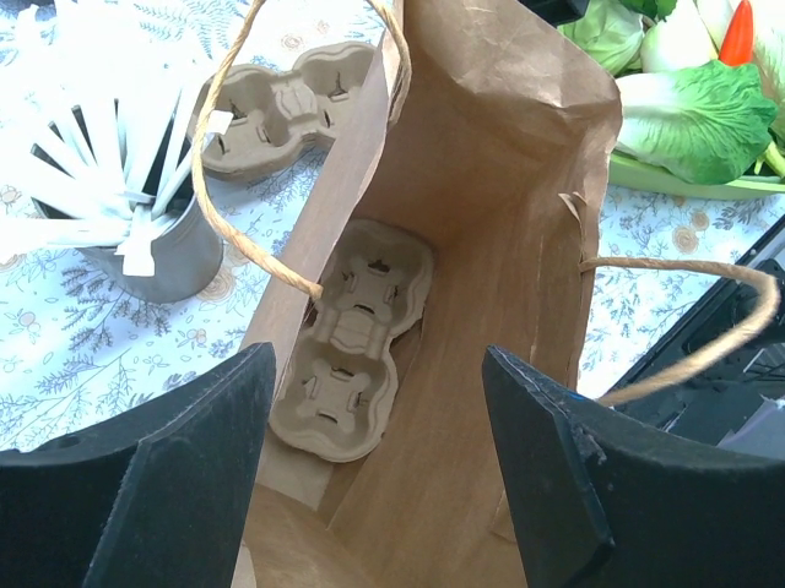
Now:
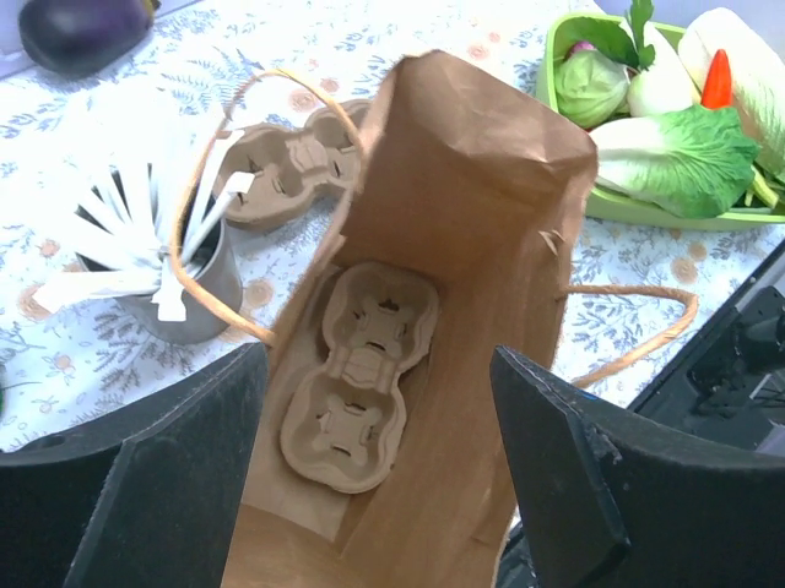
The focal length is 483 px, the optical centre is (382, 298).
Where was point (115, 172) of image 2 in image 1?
[76, 107]
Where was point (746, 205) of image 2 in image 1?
[755, 173]
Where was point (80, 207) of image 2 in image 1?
[36, 146]
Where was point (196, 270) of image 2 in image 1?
[171, 221]
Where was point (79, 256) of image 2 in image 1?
[35, 201]
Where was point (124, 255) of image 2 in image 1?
[90, 203]
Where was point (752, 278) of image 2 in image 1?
[753, 250]
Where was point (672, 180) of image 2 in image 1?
[684, 142]
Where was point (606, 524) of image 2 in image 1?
on the gripper
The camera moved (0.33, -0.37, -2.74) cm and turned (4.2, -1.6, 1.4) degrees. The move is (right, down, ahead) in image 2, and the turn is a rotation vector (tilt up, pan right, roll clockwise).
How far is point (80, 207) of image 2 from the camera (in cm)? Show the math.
In image 1: (36, 146)
Lens distortion: small
Corrected for the turn = (36, 146) rotated by (-4.2, 1.6, -1.4) degrees = (59, 195)
Shift in x = 59 - 80 = -21 px
Pixels from centre = 59 - 382 = -323 px
Depth = (focal length * move right - pixels from centre * move ahead) / shift = (483 * 0.33 - (-323) * (-2.74)) / (-21) = (159.39 - 885.02) / (-21) = -725.63 / (-21) = 34.6 cm
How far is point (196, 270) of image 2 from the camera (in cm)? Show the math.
In image 1: (171, 221)
Lens distortion: small
Corrected for the turn = (171, 221) rotated by (-4.2, 1.6, -1.4) degrees = (187, 263)
Shift in x = 187 - 196 = -9 px, too small to triangulate
Depth ≈ 39.5 cm
